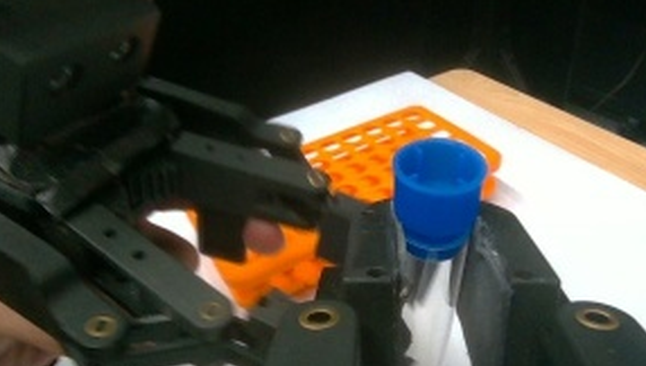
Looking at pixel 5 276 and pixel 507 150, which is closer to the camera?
pixel 5 276

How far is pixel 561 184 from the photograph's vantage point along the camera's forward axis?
43.0 centimetres

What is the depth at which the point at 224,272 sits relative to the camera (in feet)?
1.08

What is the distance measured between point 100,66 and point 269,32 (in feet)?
3.62

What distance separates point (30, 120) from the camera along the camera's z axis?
140 millimetres

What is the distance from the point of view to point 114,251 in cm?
12.3

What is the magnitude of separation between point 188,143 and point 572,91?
162.8cm

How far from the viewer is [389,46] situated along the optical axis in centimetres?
145.4

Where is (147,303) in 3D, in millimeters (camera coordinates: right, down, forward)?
(-41, 29, 119)

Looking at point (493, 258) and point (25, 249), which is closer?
point (493, 258)

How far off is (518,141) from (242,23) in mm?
821

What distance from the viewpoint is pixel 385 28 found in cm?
141.5

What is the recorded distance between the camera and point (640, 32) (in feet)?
4.29

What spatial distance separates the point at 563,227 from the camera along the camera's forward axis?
0.39 m

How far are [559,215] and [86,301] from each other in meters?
0.38

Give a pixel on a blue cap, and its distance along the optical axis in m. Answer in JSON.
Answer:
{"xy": [434, 206], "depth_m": 0.074}

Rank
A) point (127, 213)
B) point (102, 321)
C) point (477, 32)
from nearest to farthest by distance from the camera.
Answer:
point (102, 321)
point (127, 213)
point (477, 32)

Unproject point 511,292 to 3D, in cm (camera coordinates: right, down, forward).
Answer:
(2.8, 1.6, 6.8)
